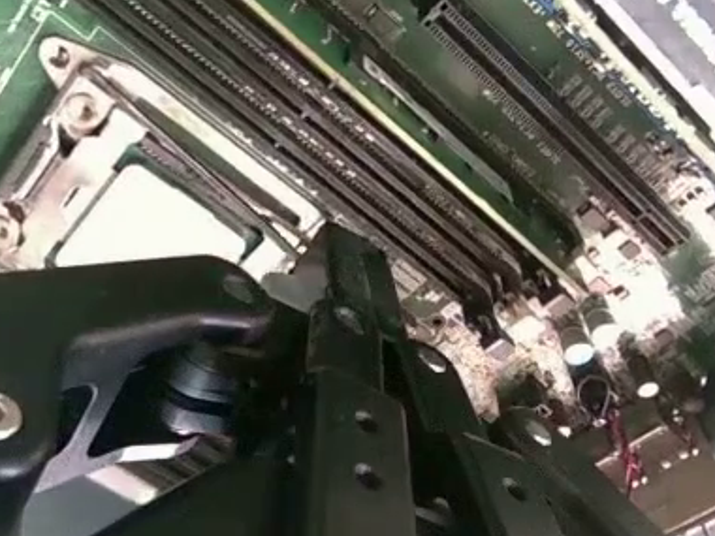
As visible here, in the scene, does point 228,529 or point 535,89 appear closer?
point 228,529

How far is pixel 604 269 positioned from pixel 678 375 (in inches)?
1.88

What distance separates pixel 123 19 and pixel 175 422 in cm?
10.9

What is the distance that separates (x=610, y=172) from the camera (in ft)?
0.622

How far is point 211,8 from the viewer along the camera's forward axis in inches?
6.72

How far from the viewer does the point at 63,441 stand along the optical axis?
8.9 cm

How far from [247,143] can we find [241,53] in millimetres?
25

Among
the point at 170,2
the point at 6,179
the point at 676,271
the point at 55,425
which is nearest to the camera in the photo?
the point at 55,425

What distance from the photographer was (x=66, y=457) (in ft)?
0.296

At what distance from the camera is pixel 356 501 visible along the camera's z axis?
76 millimetres

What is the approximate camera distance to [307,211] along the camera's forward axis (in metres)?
0.203

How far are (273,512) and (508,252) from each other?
0.141m

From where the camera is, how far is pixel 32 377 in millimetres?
74

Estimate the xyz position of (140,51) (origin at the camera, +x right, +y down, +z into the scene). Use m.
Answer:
(-0.053, -0.052, 0.178)

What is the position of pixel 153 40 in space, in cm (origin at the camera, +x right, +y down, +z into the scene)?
(-4.8, -5.3, 17.4)

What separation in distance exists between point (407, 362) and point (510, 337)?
9.3cm

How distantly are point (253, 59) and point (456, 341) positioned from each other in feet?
0.344

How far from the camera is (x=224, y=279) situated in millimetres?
111

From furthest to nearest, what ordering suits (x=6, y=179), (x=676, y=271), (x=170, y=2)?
(x=676, y=271)
(x=6, y=179)
(x=170, y=2)

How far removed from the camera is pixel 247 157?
19.4cm

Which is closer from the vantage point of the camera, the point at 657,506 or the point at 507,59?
the point at 507,59

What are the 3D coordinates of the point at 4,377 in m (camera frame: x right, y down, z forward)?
(-0.036, 0.011, 0.072)
